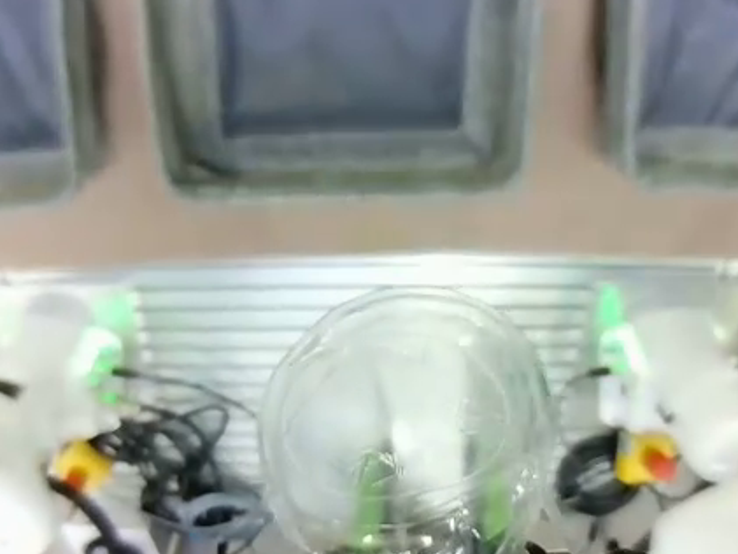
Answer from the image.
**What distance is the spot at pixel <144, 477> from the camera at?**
About 92.1 centimeters.

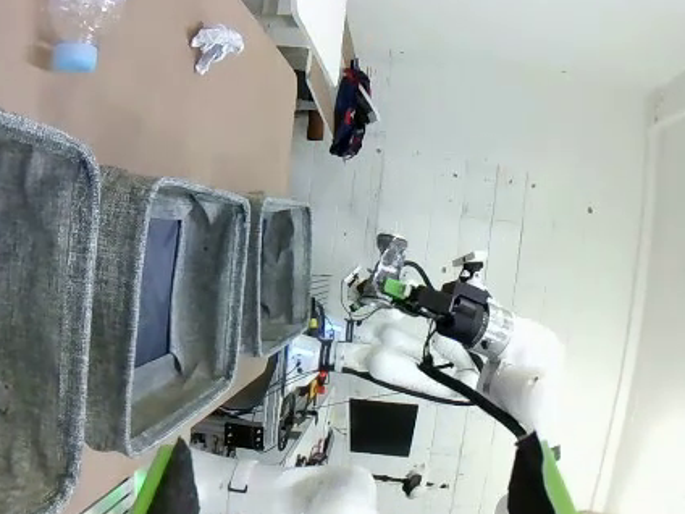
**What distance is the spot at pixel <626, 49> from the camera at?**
About 300.5 centimeters.

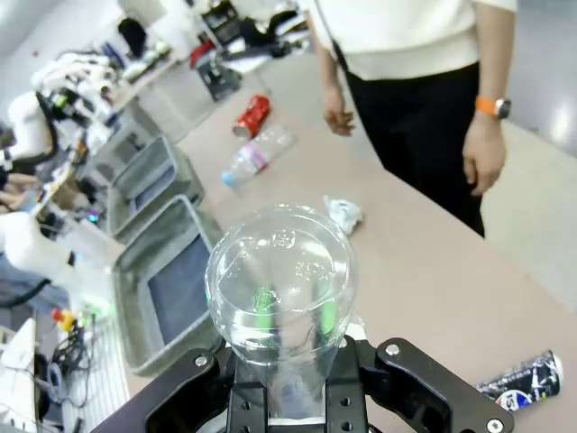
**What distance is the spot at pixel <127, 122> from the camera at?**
About 209.1 centimeters.

